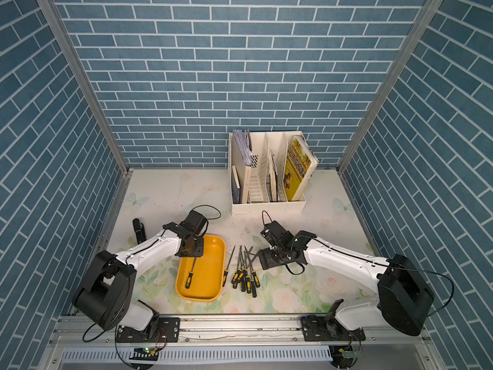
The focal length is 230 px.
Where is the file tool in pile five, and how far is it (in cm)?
(253, 286), 83.7 cm
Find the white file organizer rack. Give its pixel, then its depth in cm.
(269, 175), 93.4 cm
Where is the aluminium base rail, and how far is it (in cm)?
(253, 338), 74.2 cm
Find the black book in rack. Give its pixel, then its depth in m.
(237, 192), 0.933 m
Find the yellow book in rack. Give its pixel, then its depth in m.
(301, 163), 0.941 m
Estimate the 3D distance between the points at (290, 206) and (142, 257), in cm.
70.4
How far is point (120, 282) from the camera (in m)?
0.432
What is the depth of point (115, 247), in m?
0.944
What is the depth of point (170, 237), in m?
0.601
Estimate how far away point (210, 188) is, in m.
1.149
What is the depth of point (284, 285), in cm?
84.9
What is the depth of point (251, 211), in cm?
101.7
